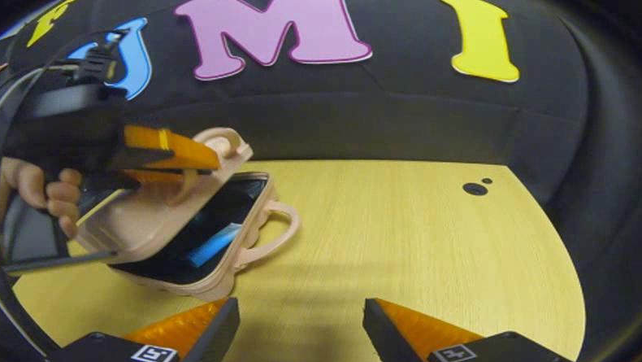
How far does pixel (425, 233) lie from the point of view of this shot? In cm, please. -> Around 38.4 cm.
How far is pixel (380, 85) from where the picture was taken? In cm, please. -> Somewhere near 46.0 cm.
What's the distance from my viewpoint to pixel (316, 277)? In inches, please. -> 12.4 in.
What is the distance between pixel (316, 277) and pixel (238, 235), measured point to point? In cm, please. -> Looks like 12.7 cm.
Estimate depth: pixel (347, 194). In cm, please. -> Looks like 49.7 cm.
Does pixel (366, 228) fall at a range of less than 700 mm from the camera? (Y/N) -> Y
